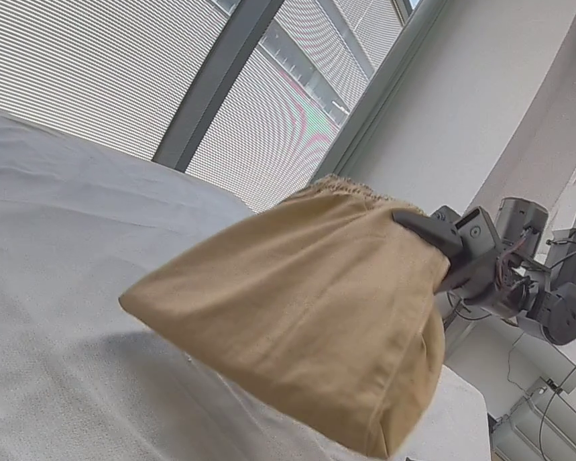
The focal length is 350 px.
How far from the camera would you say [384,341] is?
201 mm

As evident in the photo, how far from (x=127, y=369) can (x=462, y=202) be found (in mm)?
2142

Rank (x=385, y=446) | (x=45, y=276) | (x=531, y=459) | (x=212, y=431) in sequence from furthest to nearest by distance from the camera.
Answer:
(x=531, y=459) > (x=45, y=276) > (x=212, y=431) > (x=385, y=446)

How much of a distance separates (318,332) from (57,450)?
0.189 metres

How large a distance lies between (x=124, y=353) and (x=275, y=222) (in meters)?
0.188

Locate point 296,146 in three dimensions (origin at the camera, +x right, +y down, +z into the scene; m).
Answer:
(0.056, -0.492, 2.060)

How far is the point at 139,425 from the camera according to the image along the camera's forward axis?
0.224 m

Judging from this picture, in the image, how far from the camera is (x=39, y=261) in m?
0.327

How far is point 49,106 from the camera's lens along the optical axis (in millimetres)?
1039

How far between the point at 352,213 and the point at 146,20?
4.281 feet

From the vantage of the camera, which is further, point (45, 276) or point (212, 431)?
point (45, 276)

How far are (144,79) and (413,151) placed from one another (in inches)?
63.36

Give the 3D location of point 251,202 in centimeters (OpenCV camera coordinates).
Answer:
(-20.6, -16.5, 201.3)

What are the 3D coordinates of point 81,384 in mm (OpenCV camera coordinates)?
(-161, 117, 222)

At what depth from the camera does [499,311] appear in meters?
0.350

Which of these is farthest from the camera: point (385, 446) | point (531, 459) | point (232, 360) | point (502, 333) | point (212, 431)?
point (502, 333)

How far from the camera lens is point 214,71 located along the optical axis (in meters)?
1.467

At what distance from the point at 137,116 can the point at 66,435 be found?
1425 millimetres

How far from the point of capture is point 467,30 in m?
2.131

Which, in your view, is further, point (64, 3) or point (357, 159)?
point (357, 159)

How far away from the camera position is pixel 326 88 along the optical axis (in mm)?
1994

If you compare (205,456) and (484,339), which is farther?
(484,339)

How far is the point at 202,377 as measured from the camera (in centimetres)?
32.8
